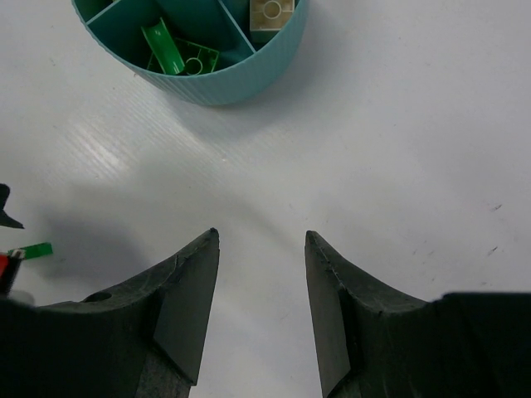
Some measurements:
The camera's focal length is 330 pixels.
Prompt: Please say distance from gripper finger tip until the bowl at (241, 87).
Response: The gap is 11.8 centimeters.

